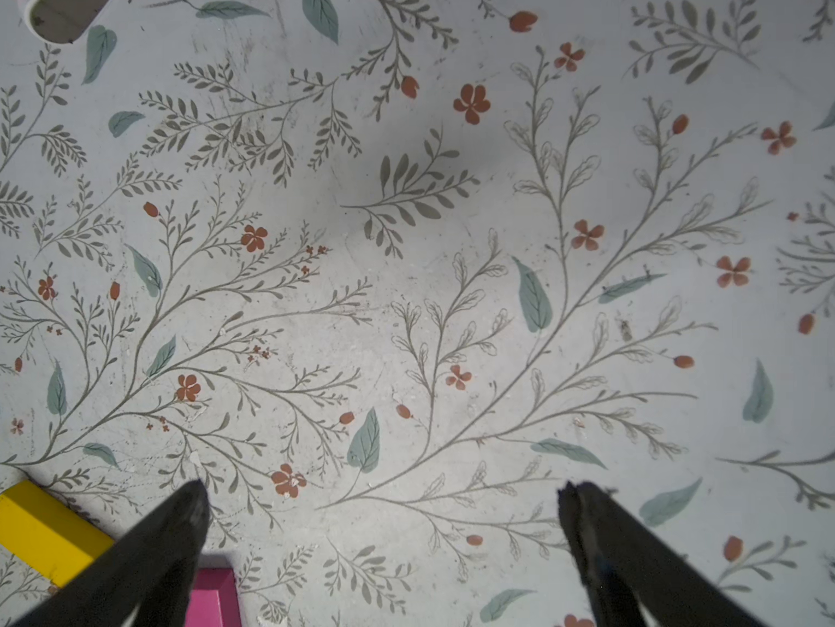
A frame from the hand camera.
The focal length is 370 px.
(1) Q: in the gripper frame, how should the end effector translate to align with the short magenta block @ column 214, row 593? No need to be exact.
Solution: 4 inches left and 5 inches down, roughly.
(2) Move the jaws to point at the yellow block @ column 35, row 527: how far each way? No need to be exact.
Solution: 8 inches left and 5 inches down to line up with the yellow block @ column 35, row 527.
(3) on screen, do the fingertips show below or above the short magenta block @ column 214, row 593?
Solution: In the photo, the fingertips are above the short magenta block @ column 214, row 593.
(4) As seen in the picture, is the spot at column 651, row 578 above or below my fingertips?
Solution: In the picture, the spot at column 651, row 578 is below the fingertips.
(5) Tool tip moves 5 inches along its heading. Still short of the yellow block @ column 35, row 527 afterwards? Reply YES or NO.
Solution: NO.
